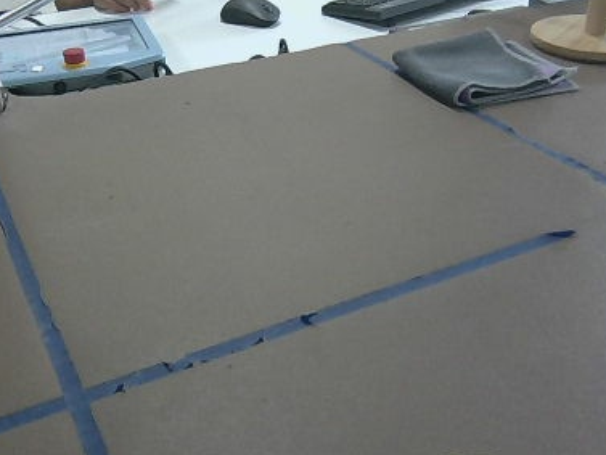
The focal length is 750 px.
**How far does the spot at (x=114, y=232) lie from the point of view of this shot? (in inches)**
roughly 19.2 inches

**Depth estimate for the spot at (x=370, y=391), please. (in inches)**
roughly 14.6 inches

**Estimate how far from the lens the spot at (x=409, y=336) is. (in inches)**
roughly 15.9 inches

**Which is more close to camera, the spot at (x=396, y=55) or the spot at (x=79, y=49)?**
the spot at (x=396, y=55)

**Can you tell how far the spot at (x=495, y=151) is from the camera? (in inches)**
roughly 23.4 inches

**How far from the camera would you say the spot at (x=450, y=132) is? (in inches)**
roughly 24.7 inches

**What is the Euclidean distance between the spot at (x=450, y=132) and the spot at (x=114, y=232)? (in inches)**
roughly 11.6 inches

